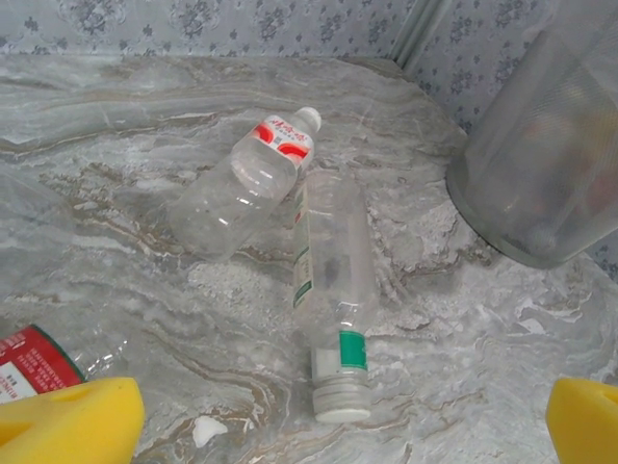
From the camera's view, the space between the red label near (31, 357) and the red-and-white label near (273, 138) lies on which side of the red label near (31, 357), left or right?
[A] left
[B] right
=> [B]
If you crop this photo a little at a time from the top edge, which of the red-and-white label near (273, 138) or the red label near (31, 357) gets cut off first?
[A] the red label
[B] the red-and-white label
=> [B]
If you nudge a selection box from the red-and-white label near (273, 138) to the red label near (31, 357) on this image using arrow keys, do you press left or right?
[A] left
[B] right
=> [A]
If the camera pans left, does the bin near (551, 154) leave the frame later or earlier than whatever is at the centre right now?
[A] earlier
[B] later
=> [A]
Using the usual image convention with the origin at the top-left corner, which has a greater row index: the red label near (31, 357) or the red-and-white label near (273, 138)?
[A] the red label
[B] the red-and-white label
=> [A]
Would `dist(the red label near (31, 357)) > dist(the red-and-white label near (273, 138))` evaluate to true, with dist measured from the camera?
[A] yes
[B] no
=> [B]
